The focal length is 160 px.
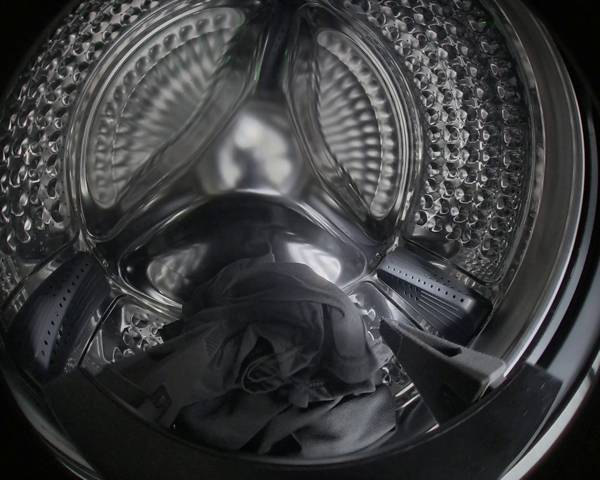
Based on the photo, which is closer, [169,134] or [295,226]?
[169,134]

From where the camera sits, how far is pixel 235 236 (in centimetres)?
18.3

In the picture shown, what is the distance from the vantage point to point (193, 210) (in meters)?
0.148

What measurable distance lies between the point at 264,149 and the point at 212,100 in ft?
0.228

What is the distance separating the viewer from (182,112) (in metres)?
0.106

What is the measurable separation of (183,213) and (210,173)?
52 millimetres

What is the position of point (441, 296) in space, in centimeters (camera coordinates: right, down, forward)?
(16.5, 6.6, 14.7)

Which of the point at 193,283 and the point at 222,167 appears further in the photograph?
the point at 193,283

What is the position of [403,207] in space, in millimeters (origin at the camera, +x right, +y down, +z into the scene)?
(175, -55, 244)

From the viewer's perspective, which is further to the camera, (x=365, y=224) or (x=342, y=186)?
(x=365, y=224)

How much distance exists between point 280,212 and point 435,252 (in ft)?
0.765

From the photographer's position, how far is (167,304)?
7.36 inches

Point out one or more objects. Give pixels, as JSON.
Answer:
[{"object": "drum", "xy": [462, 125]}]

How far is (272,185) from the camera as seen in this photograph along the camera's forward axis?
159 millimetres

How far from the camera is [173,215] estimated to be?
0.143 meters

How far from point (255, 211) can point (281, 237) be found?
4.9cm

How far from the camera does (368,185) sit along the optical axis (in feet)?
0.717

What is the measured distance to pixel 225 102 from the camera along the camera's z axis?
0.360ft
